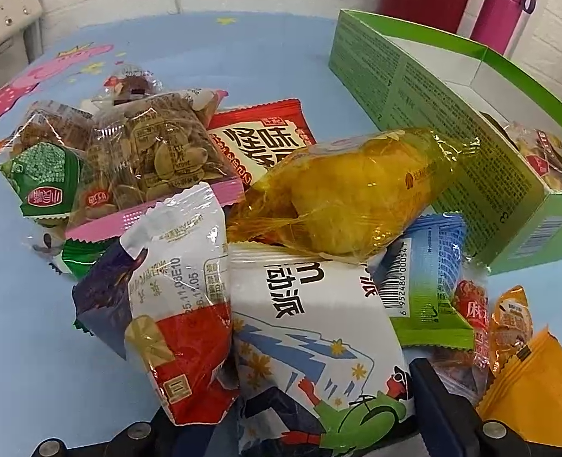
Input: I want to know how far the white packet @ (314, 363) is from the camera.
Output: 9.2 centimetres
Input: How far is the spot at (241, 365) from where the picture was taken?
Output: 9.4 centimetres
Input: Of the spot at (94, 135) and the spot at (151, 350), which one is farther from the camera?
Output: The spot at (94, 135)
